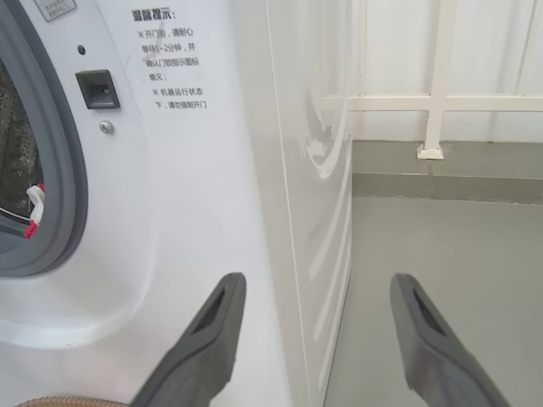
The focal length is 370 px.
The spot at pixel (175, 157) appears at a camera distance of 8 in.
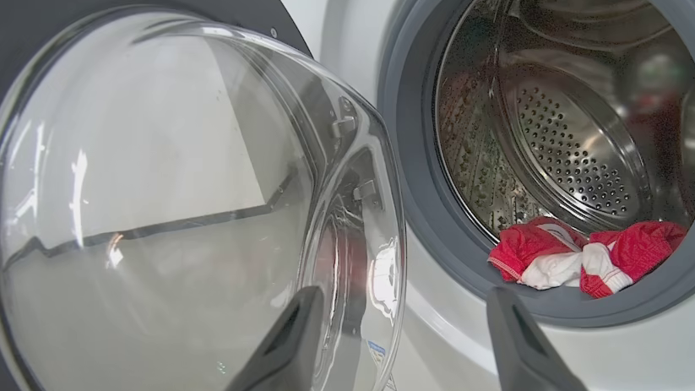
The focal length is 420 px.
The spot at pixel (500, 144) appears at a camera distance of 27 in.
